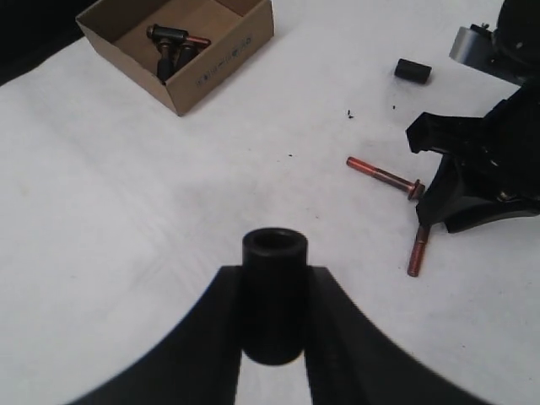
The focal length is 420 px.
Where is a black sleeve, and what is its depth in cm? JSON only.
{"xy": [274, 305], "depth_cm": 10.5}
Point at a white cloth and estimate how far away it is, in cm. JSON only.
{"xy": [127, 212], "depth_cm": 39.4}
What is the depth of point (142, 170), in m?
0.414
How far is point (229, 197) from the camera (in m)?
0.394
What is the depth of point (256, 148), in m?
0.417
